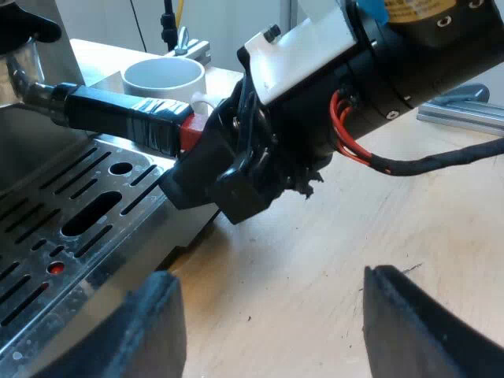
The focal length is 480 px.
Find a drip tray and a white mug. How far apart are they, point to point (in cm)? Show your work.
Drip tray: at (95, 216), depth ≈ 36.4 cm
White mug: at (174, 78), depth ≈ 50.5 cm
Difference in the image plane ≈ 14.5 cm
Depth difference = 50.5 − 36.4 = 14.1 cm
Total distance = √(difference in the image plane² + depth difference²) = √(14.5² + 14.1²) = 20.2 cm
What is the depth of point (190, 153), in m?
0.27
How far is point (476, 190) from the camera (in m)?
0.47
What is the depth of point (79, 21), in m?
1.51
